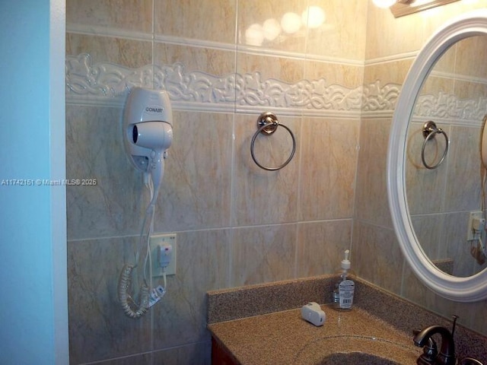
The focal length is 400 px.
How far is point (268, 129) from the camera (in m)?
1.387
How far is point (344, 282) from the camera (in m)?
1.543
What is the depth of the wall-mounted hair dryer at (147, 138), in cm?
112.9
